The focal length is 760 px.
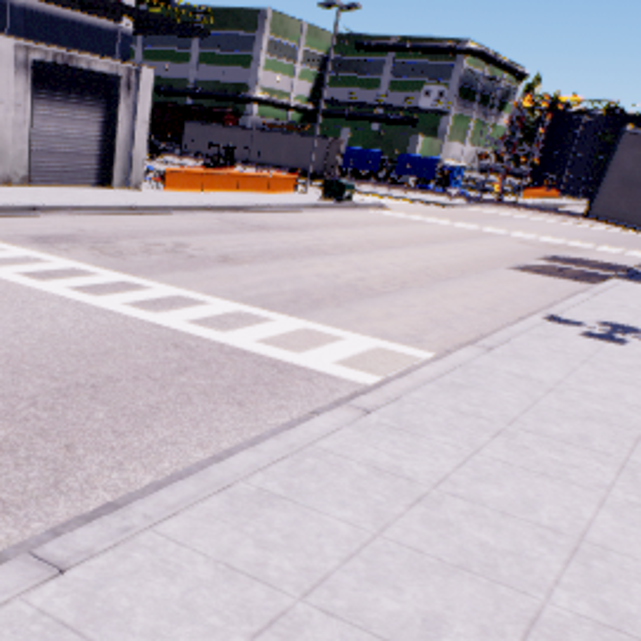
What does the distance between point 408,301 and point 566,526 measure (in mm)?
11977

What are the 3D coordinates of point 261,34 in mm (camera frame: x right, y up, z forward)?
(-7229, 28871, 88369)

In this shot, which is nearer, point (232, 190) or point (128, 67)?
point (128, 67)

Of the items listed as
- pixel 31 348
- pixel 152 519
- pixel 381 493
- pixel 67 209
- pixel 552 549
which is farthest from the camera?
pixel 67 209

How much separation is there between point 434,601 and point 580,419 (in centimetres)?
567

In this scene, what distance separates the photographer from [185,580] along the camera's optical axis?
4.67 metres

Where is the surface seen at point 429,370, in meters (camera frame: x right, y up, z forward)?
(1.45, -0.78, 11.33)

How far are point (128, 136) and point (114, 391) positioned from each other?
90.9ft

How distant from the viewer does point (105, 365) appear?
9.86 m

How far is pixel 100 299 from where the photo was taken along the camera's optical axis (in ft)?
45.0

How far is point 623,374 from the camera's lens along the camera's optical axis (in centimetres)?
1321

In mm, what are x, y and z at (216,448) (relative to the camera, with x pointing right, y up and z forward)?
(-1073, -1313, 7743)

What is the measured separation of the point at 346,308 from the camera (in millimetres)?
16580

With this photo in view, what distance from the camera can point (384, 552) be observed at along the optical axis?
5.65 m

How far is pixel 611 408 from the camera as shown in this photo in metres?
11.0

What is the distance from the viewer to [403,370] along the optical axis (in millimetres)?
12002

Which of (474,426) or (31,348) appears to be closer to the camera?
(474,426)

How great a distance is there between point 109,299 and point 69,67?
20024 mm

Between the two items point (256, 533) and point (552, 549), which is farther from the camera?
point (552, 549)

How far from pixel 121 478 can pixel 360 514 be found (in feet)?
7.04

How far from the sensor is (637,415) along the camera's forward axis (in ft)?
35.8

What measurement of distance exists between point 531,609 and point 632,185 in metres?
25.2

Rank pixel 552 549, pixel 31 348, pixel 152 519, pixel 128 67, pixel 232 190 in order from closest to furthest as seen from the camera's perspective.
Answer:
1. pixel 152 519
2. pixel 552 549
3. pixel 31 348
4. pixel 128 67
5. pixel 232 190
